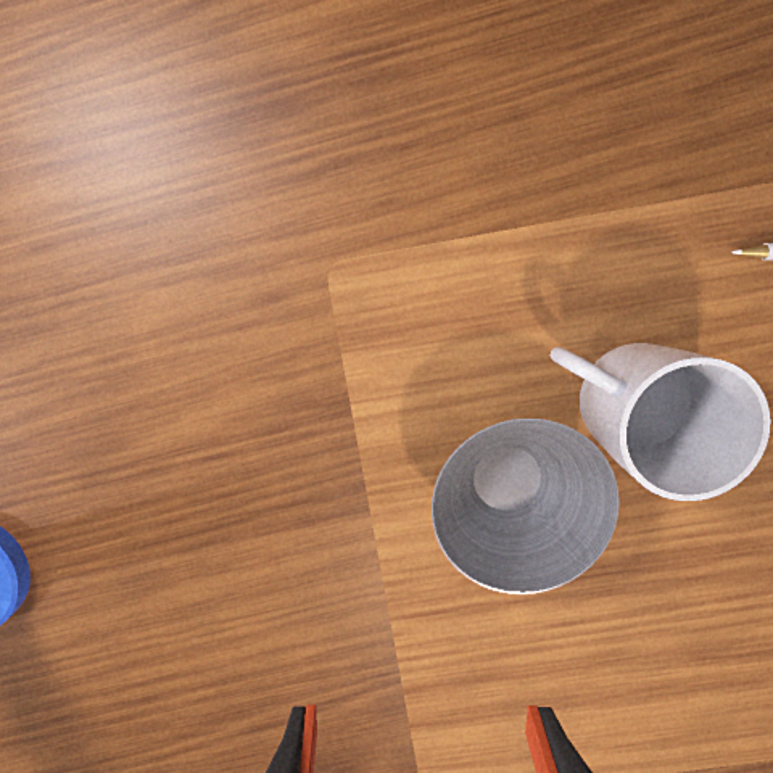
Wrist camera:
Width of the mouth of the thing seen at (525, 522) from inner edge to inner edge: 11.5 cm
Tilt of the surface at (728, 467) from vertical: 1°
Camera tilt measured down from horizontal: 78°
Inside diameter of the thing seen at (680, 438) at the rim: 7.8 cm
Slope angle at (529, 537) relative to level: 58°
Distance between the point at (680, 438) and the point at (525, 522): 12.0 cm
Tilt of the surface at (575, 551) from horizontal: 61°
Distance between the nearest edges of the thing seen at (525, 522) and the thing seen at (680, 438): 0.5 cm
